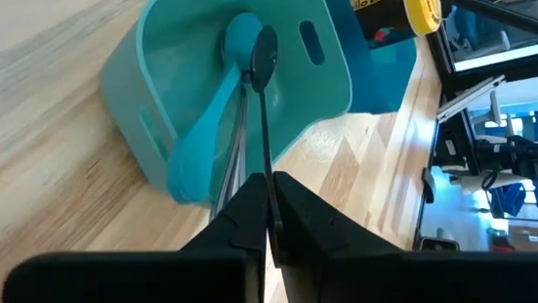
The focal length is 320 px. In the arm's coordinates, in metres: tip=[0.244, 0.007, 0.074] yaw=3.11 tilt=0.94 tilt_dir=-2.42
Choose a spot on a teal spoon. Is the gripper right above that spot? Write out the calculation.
Teal spoon: at (189, 164)
Where the gripper would land: (146, 195)
Gap right in the picture ≈ -0.020 m, after correcting for the viewing angle (in raw pixels, the point is right of the landing spot)
Gap up in the picture ≈ 0.007 m
Picture right, in the arm's axes = (cos(yaw), sin(yaw)) = (cos(3.11), sin(3.11)) = (-1.000, 0.032)
Picture up, in the arm's axes = (-sin(yaw), cos(yaw)) = (-0.032, -1.000)
Move = gap right × picture right + gap up × picture up = -0.020 × (-1.000, 0.032) + 0.007 × (-0.032, -1.000) = (0.020, -0.008) m
Target = tip + move = (0.244, 0.007) + (0.020, -0.008) = (0.264, -0.001) m
Length of the move = √(0.020² + (-0.008)²) = 0.022 m
Lined up (within 0.02 m)? 0.022 ≥ 0.02, so no
